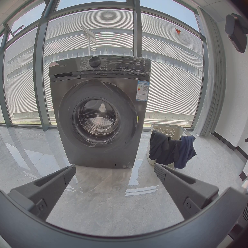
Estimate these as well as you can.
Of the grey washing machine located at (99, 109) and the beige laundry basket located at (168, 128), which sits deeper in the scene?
beige laundry basket
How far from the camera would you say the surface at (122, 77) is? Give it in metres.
0.402
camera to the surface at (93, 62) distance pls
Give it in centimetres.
34.0
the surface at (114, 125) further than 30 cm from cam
Yep
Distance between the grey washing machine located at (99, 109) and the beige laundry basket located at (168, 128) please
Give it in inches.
30.0
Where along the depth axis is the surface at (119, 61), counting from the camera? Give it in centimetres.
36.7
